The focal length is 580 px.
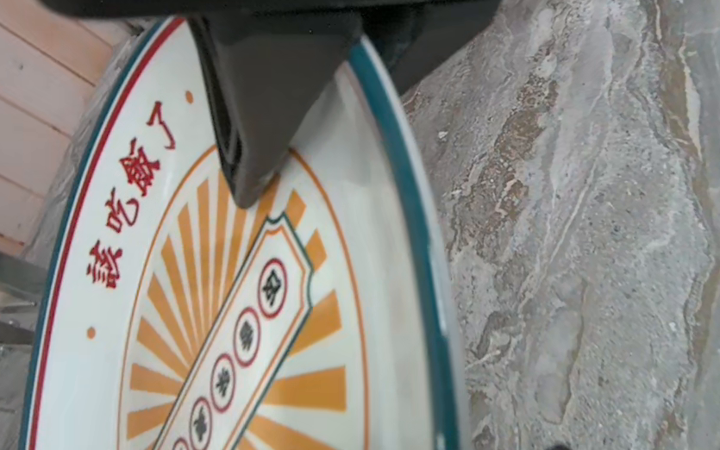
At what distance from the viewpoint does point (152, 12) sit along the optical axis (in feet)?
0.225

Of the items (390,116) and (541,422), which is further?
(541,422)

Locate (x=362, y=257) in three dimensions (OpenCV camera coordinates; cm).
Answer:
(0.1, 0.5, 11.2)

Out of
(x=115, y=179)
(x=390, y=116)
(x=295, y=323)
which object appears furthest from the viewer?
(x=115, y=179)

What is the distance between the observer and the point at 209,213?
0.558 feet

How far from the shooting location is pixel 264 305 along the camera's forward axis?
14.5 cm

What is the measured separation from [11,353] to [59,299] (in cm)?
39.6

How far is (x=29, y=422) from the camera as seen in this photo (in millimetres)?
215

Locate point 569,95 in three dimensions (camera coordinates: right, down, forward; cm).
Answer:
(13.1, -7.6, 34.4)

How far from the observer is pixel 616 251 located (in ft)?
0.967

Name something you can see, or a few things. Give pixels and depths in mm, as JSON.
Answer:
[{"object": "sunburst plate", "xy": [228, 378], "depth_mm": 156}]

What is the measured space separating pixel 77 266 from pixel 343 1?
17.3 cm

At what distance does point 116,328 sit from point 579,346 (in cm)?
20.8

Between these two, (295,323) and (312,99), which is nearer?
(312,99)

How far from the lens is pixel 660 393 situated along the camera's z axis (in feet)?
0.859

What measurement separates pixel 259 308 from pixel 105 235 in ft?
0.292

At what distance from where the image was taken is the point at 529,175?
1.113 ft

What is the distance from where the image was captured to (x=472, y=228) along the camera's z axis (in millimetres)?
348
